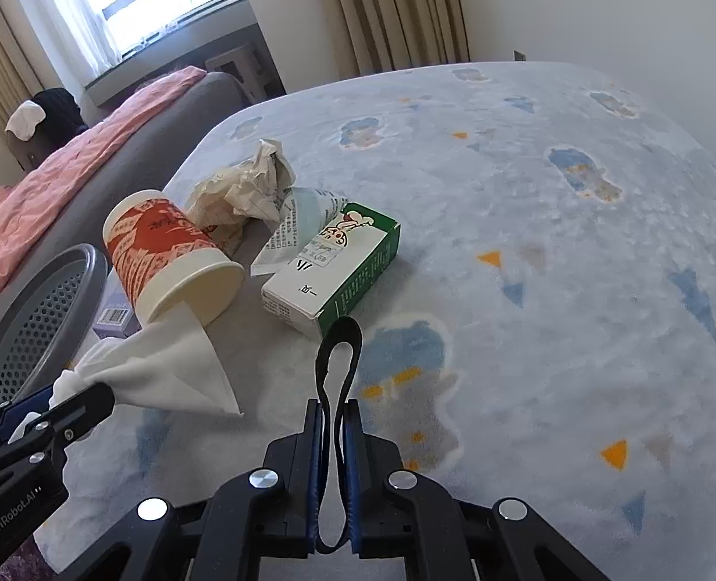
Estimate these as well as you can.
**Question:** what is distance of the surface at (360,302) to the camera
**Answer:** 20.6 centimetres

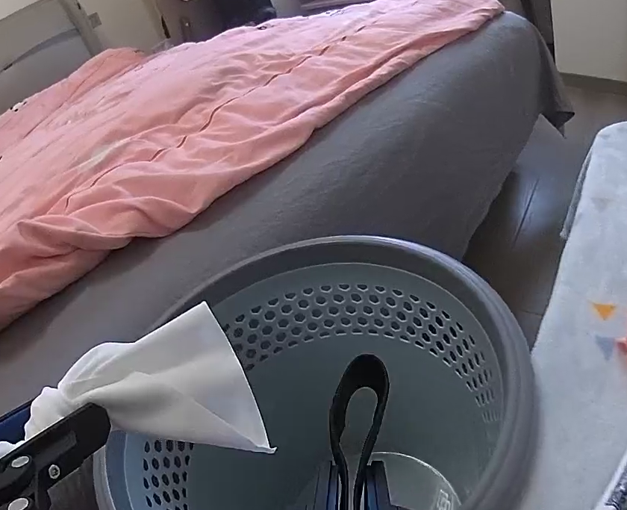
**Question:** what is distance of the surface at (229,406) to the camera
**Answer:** 16.8 centimetres

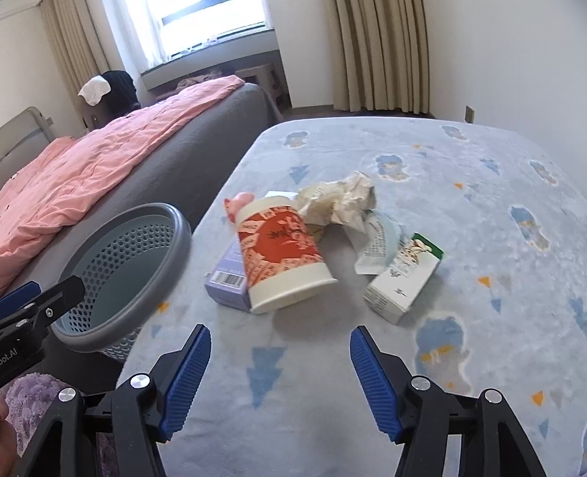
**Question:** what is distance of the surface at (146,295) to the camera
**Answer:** 25.3 centimetres

